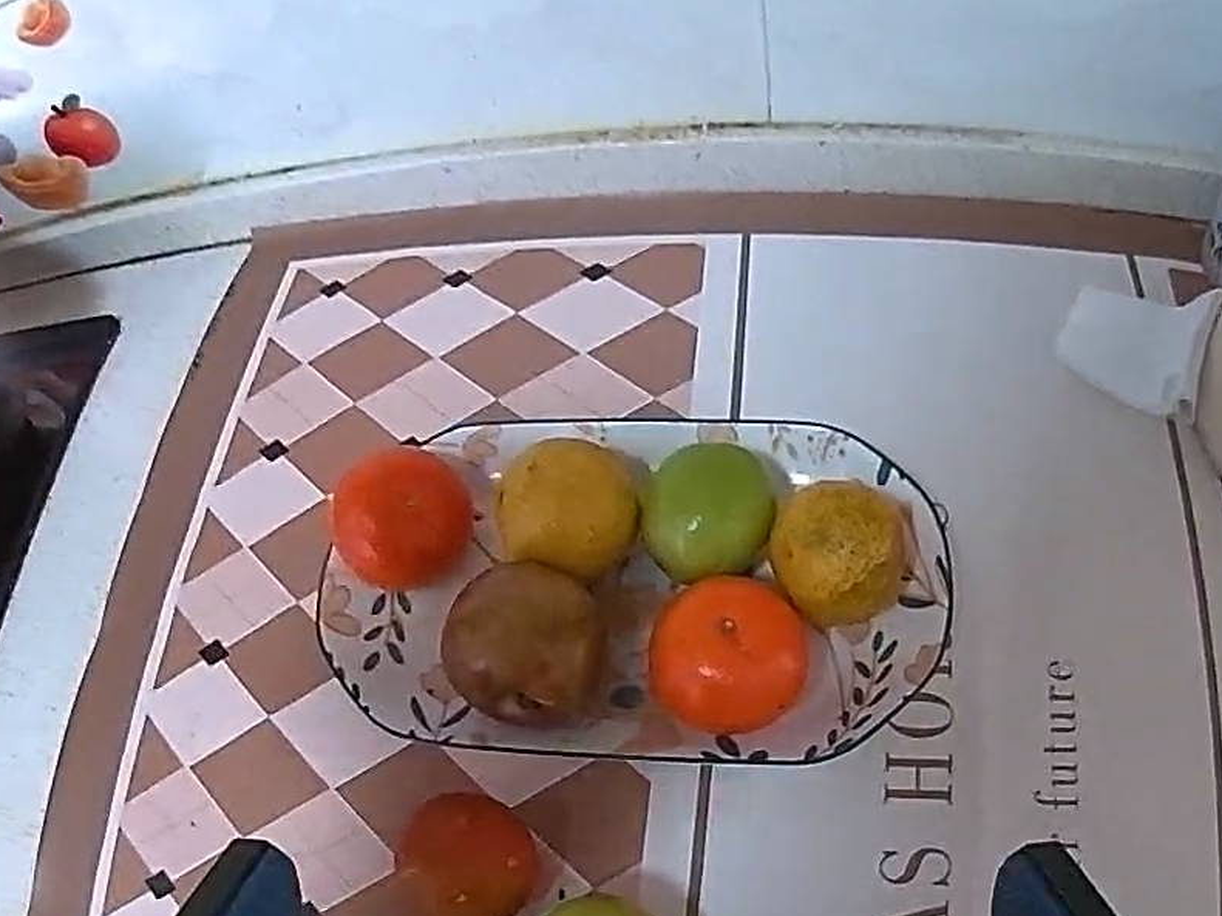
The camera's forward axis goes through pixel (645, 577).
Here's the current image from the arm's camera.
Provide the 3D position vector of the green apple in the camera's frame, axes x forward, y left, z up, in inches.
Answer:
(14.8, -1.0, 1.3)
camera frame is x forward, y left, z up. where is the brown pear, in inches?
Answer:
(13.7, 1.7, -0.8)
